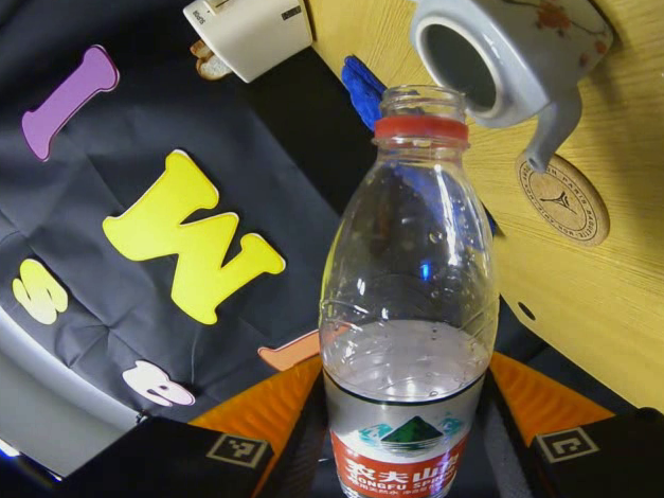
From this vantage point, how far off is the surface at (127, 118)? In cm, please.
56.1 centimetres
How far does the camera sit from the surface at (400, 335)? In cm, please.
9.3 centimetres
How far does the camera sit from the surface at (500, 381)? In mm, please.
102 millimetres
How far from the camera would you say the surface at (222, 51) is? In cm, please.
36.5 centimetres
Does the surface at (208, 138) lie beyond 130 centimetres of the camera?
no
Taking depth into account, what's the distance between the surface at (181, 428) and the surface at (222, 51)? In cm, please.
46.3 centimetres
